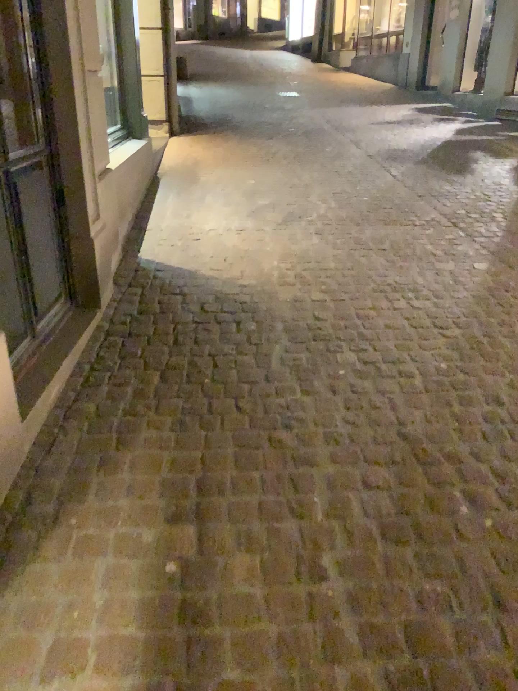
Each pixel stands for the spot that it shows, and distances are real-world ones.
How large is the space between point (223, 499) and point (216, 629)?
16.8 inches

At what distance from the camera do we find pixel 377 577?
1.51m

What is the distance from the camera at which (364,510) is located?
1716mm

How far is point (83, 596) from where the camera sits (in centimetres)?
143

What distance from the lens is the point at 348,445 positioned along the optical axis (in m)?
1.99

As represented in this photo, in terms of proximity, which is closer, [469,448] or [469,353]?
[469,448]

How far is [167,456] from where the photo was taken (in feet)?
6.26

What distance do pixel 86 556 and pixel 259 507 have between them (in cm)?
50

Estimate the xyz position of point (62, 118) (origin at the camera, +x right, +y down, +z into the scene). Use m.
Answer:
(-0.85, -0.95, 2.47)

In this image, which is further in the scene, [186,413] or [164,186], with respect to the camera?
[164,186]

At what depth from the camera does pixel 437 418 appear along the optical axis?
2.14m

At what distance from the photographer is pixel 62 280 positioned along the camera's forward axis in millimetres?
2582

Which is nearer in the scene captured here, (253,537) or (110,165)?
(253,537)

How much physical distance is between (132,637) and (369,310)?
1996 mm

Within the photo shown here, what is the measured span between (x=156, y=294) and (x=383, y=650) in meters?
2.12

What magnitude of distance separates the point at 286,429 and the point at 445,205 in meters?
3.30

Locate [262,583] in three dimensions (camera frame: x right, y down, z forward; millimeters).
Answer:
(10, 637, 1485)

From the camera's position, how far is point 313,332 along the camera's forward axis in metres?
2.70

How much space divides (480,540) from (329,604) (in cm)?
51

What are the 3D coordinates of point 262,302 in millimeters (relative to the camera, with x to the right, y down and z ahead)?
(20, -186, 2986)

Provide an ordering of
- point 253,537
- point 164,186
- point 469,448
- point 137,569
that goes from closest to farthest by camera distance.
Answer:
point 137,569, point 253,537, point 469,448, point 164,186

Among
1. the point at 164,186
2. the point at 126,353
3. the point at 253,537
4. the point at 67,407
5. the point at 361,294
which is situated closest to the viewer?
the point at 253,537

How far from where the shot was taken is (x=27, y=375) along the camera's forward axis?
1.95 metres
